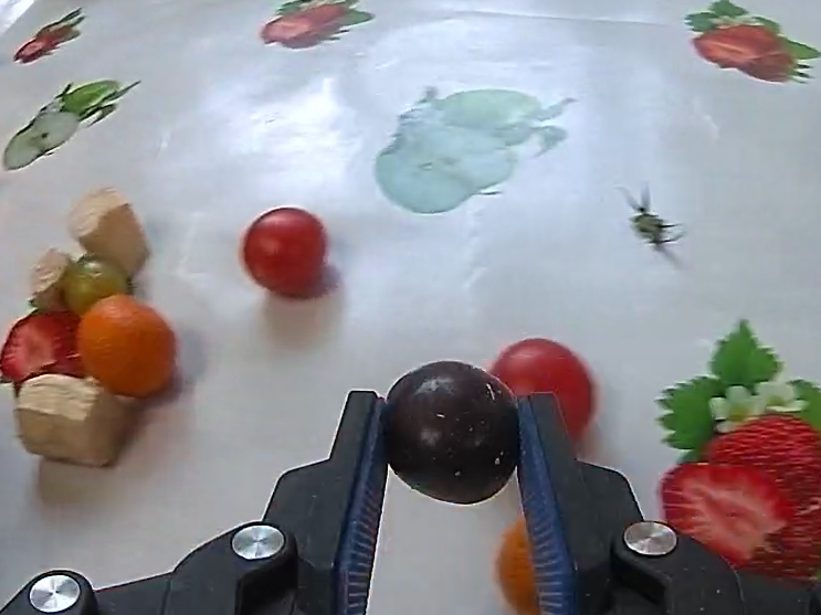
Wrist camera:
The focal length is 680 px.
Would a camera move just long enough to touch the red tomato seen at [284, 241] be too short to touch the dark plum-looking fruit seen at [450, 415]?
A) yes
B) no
B)
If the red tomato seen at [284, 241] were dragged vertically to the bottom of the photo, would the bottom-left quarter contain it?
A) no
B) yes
B)
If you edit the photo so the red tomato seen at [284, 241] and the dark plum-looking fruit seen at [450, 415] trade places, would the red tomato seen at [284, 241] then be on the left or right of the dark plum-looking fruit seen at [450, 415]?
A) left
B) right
B)
